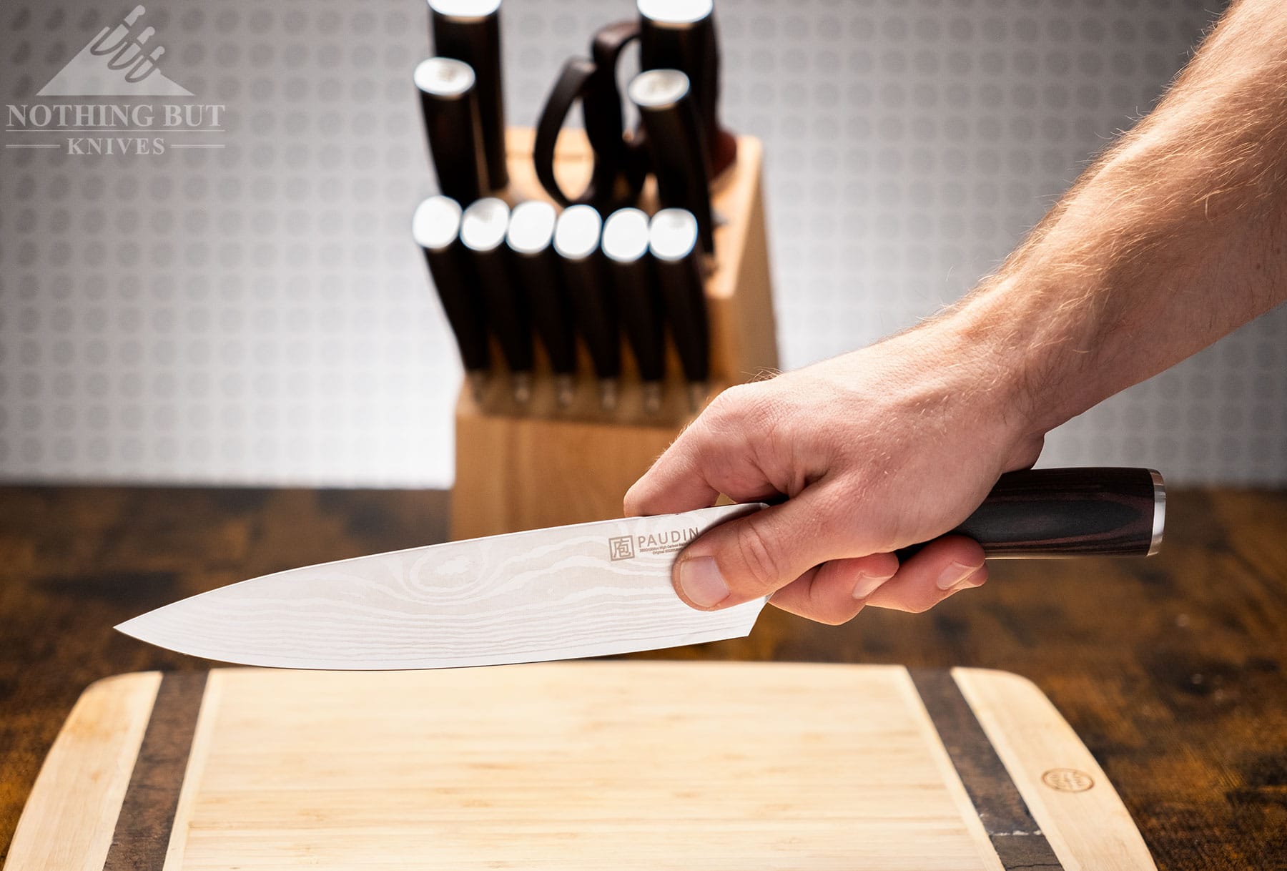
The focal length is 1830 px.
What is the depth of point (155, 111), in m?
0.973
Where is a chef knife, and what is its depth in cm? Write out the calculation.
Location: (588, 584)
Endpoints: (125, 631), (1160, 507)
Size in pixels = sqrt((1160 - 125)^2 + (631 - 507)^2) = 1042 px
Real size: about 33.0 cm
Distance from the camera = focal length * real size / size in pixels = 1830 * 33.0 / 1042 = 58.0 cm
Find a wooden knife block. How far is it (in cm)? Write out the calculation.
Location: (587, 435)
Endpoints: (479, 535), (761, 149)
Size in pixels = sqrt((761 - 479)^2 + (535 - 149)^2) = 478 px
Real size: about 20.0 cm
Distance from the camera = focal length * real size / size in pixels = 1830 * 20.0 / 478 = 76.6 cm
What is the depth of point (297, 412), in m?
1.025
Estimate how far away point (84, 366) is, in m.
1.017
